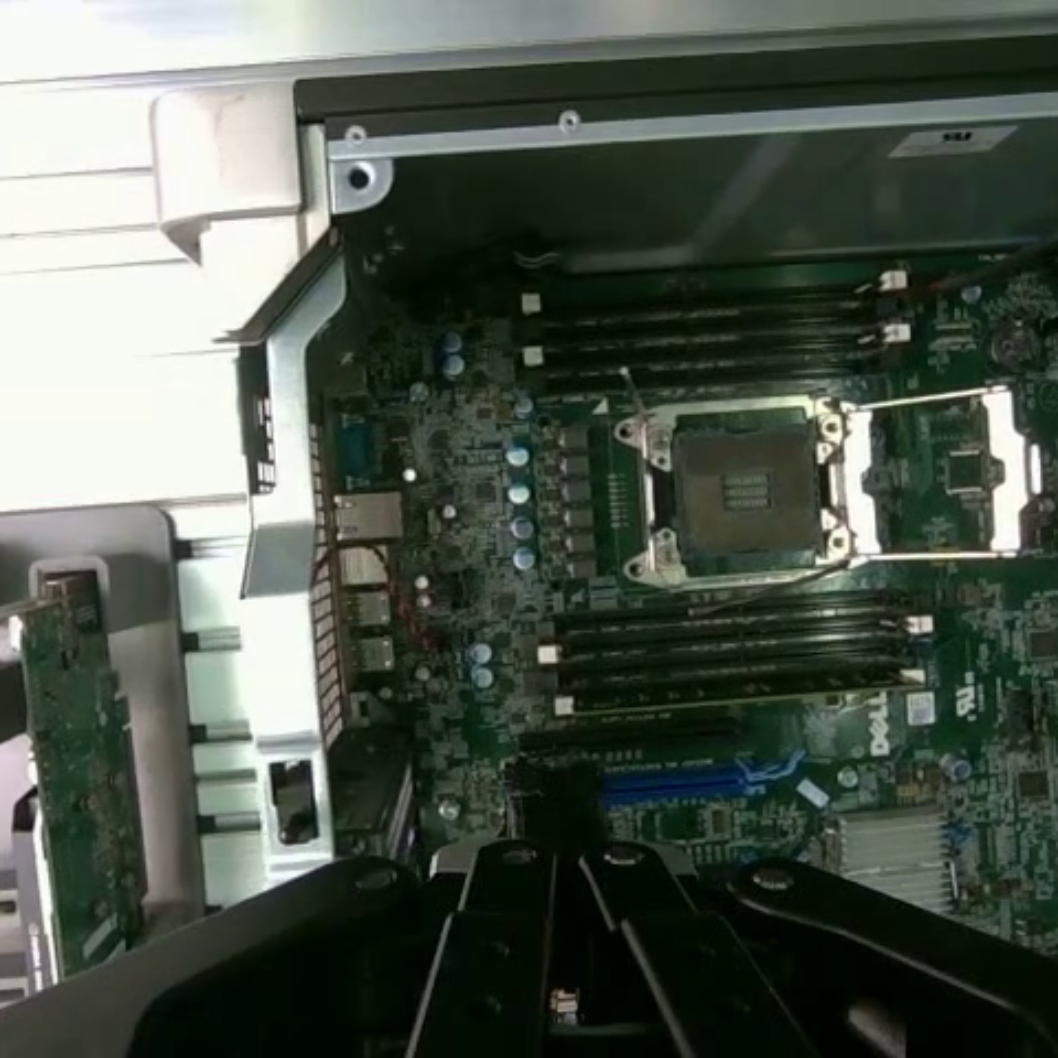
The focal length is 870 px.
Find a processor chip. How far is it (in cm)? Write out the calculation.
Location: (748, 486)
Edge pixels: (677, 495), (816, 487)
Apparent span = sqrt((816 - 677)^2 + (495 - 487)^2) = 139 px
Real span: about 5.7 cm
Distance = focal length * real span / apparent span = 870 * 5.7 / 139 = 35.7 cm
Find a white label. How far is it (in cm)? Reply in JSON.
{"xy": [942, 144], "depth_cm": 24.4}
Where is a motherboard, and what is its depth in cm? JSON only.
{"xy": [713, 552], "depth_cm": 35.1}
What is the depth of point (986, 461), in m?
0.329
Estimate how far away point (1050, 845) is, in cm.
36.0
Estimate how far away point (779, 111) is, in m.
0.203
